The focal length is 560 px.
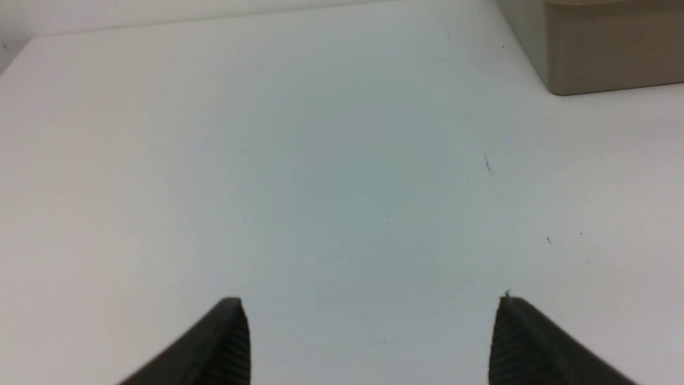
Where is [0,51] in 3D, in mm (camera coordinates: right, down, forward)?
(-343, -141, 577)

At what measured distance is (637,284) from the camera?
0.271 meters

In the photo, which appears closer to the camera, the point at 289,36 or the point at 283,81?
the point at 283,81

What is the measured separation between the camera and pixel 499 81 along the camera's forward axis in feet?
1.361

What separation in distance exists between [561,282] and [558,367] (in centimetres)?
20.5

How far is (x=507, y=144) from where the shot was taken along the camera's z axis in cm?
35.8

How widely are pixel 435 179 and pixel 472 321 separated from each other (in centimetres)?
10.4

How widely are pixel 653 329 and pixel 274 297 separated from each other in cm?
18.0

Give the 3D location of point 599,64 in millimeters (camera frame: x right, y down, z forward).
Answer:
(179, -89, 387)

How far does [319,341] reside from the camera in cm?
26.5

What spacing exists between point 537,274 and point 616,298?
1.45 inches

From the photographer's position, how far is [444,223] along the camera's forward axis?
313 mm

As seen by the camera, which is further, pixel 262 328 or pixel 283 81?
pixel 283 81

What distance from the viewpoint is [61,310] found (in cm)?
29.5

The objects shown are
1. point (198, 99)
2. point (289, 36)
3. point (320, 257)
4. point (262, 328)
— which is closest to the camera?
point (262, 328)

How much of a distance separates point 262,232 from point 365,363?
0.342 feet

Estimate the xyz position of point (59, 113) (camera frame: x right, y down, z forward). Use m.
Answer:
(-0.218, -0.061, 0.443)

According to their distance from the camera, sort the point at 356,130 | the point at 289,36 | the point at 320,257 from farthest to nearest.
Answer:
1. the point at 289,36
2. the point at 356,130
3. the point at 320,257

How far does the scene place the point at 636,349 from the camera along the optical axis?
245 millimetres

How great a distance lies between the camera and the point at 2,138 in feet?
1.394

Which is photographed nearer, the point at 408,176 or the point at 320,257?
the point at 320,257

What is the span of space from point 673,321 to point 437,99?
215 millimetres

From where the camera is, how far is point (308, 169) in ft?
1.183
